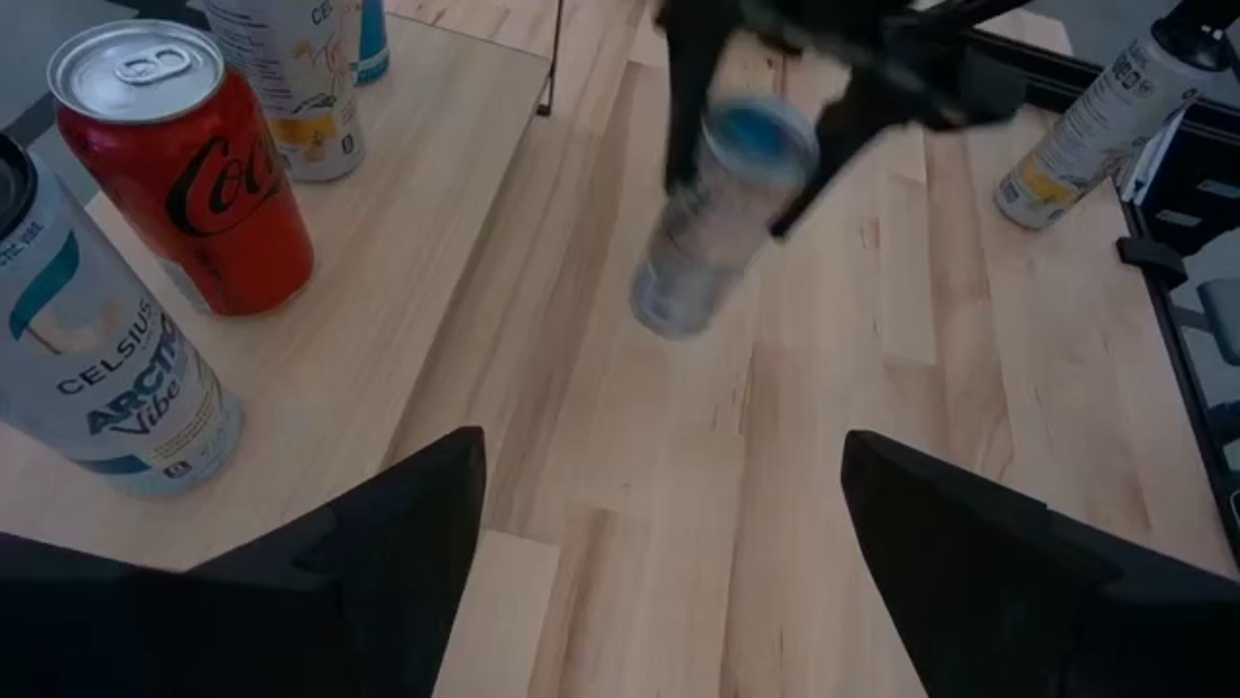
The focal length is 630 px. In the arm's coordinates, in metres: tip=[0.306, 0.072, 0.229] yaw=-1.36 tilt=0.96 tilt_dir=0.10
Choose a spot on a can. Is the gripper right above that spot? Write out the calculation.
Can: pixel (708, 216)
Spot straight below the gripper: (571, 667)
Error right in the picture ≈ 0.038 m
Error up in the picture ≈ 0.155 m
Picture right, in the arm's axes = (cos(yaw), sin(yaw)) = (cos(-1.36), sin(-1.36)) = (0.209, -0.978)
Picture up, in the arm's axes = (-sin(yaw), cos(yaw)) = (0.978, 0.209)
Move = error right × picture right + error up × picture up = 0.038 × (0.209, -0.978) + 0.155 × (0.978, 0.209) = (0.160, -0.005) m
Goal = tip + move = (0.306, 0.072) + (0.160, -0.005) = (0.466, 0.067) m
Distance to move = √(0.160² + (-0.005)²) = 0.160 m
Lined up (within 0.02 m)? 0.160 ≥ 0.02, so no
